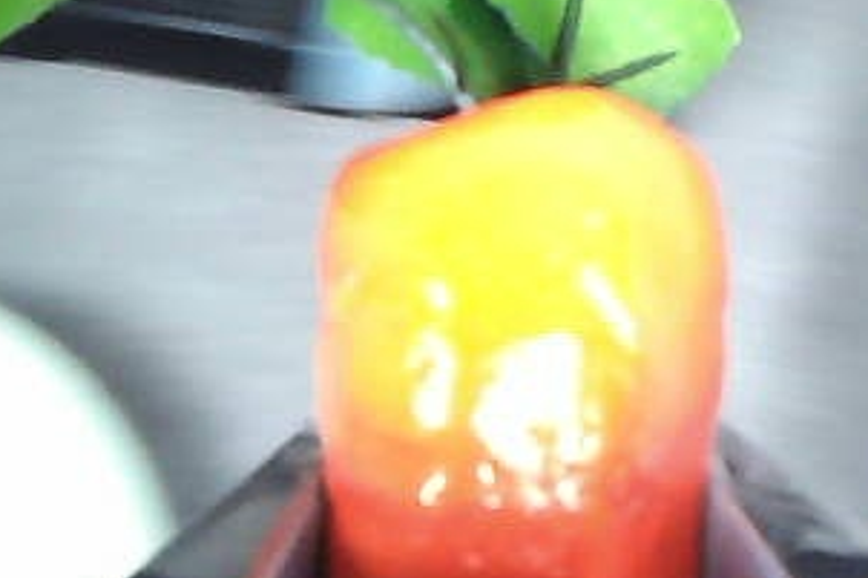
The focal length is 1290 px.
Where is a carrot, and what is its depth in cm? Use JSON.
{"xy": [521, 337], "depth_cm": 9.9}
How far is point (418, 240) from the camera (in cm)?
10.4
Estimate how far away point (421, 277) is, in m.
0.10
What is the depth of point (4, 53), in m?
0.34
